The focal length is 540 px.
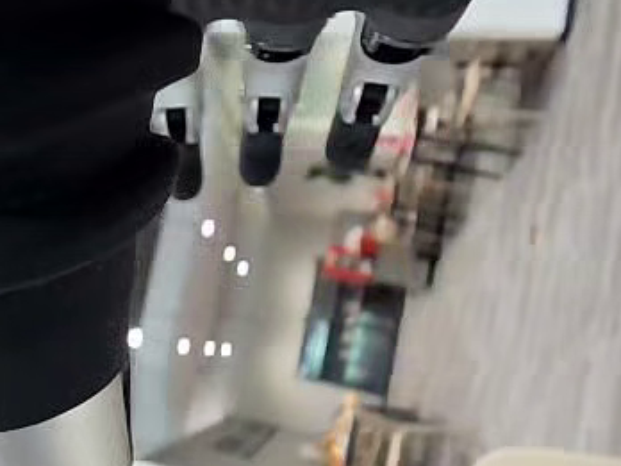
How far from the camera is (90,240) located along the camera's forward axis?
5.8cm

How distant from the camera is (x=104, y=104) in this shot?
54 millimetres

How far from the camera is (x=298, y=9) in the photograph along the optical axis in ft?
0.296

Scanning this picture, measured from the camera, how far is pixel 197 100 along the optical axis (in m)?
0.137

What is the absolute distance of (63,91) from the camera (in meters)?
0.048

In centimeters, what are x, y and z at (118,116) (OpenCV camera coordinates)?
(-2.1, -1.3, 5.7)

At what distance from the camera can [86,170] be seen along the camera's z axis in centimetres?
5.6

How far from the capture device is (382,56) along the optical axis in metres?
0.129

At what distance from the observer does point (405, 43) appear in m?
0.115

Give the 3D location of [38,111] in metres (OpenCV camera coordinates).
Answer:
(-0.025, -0.011, 0.047)

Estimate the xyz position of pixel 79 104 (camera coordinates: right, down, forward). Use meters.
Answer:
(-0.023, -0.013, 0.050)

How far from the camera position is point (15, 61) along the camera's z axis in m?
0.044
